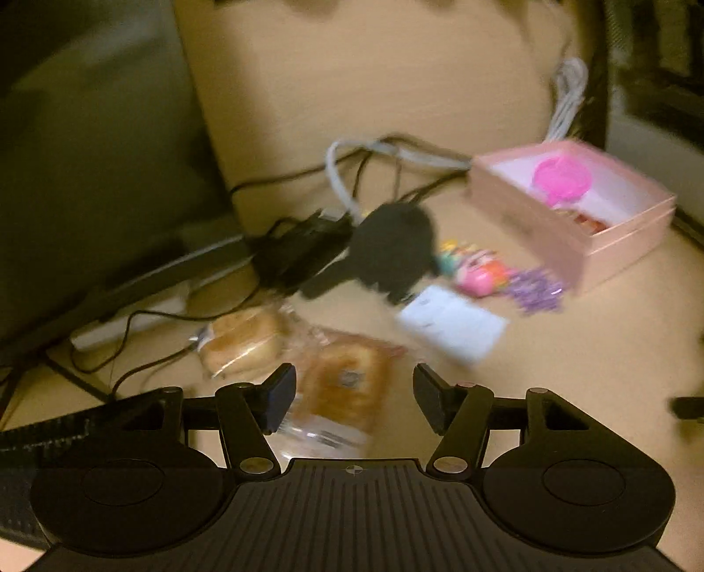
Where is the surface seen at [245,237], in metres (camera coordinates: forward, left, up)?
(0.232, 0.080, 0.040)

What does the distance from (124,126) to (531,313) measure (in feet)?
1.134

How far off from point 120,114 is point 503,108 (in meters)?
0.455

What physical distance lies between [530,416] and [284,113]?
1.153 feet

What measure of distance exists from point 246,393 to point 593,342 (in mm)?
265

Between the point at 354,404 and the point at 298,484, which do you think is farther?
the point at 354,404

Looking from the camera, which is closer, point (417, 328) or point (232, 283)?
point (417, 328)

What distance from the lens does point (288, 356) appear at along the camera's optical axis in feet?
0.816

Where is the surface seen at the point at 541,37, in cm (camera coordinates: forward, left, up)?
(32.2, -27.8, 37.8)

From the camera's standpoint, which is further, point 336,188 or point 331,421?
point 336,188

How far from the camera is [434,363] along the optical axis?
0.245m

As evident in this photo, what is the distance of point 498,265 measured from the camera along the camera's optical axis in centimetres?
26.4

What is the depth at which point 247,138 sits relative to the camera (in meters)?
0.318

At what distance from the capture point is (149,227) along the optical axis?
203 mm

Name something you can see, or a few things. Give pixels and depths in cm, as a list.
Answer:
- wrapped bread loaf (341,391): 20.1 cm

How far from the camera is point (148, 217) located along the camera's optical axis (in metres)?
0.198

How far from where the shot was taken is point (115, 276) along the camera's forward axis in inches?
8.19

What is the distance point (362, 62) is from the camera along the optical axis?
11.94 inches
